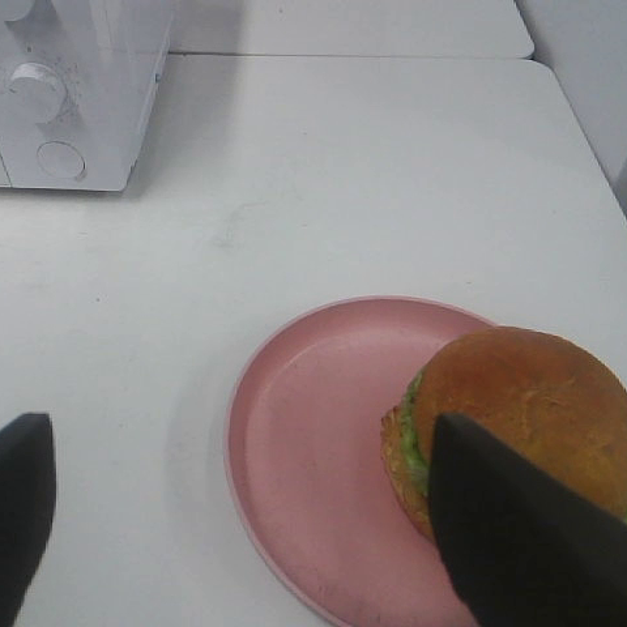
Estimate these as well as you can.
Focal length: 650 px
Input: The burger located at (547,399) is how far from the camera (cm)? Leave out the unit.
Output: 27.6
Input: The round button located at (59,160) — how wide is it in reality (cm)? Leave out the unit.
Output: 3.5
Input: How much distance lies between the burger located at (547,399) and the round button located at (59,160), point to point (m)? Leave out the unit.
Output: 0.382
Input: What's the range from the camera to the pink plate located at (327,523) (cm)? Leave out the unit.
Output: 35.1
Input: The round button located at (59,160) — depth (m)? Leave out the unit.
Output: 0.504
